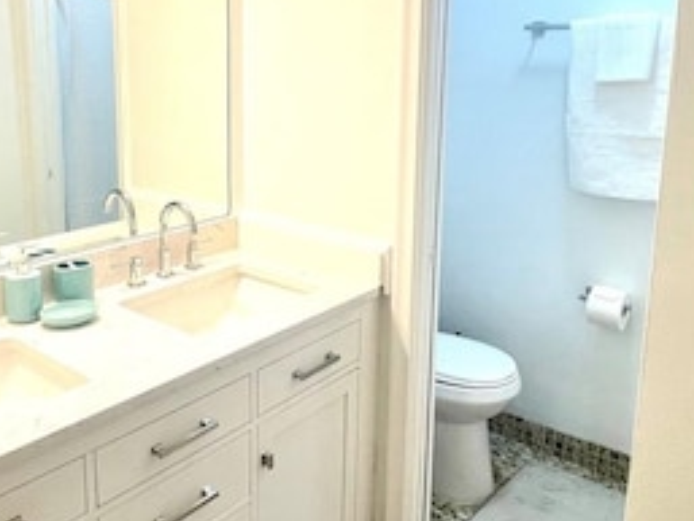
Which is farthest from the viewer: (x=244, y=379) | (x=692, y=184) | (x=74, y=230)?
(x=74, y=230)

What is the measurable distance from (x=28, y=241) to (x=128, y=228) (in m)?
0.28

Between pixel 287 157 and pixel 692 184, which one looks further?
pixel 287 157

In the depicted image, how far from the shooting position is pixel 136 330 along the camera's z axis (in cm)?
157

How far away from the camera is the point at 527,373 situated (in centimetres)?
275

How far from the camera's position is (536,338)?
270cm

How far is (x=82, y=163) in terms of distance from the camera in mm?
1800

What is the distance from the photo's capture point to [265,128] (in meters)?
2.03

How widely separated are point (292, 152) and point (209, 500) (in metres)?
0.95

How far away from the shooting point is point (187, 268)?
6.50 ft

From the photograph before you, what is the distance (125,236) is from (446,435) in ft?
4.06

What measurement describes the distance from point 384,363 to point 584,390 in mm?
1001

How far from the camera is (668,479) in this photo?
884 mm

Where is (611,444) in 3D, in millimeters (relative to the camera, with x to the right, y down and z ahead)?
(871, 601, 2632)

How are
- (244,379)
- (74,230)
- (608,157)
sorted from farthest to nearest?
(608,157)
(74,230)
(244,379)

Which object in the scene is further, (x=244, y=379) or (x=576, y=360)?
(x=576, y=360)

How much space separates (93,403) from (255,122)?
1.08 meters

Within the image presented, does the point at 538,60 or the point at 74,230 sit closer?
the point at 74,230

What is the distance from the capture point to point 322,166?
1933mm

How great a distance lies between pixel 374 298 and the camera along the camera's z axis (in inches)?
73.8

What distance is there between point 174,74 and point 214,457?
108cm

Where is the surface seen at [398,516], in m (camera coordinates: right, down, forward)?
(0.12, 0.69, 2.07)

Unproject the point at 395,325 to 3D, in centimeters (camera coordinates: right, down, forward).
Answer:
(11, 16, 190)
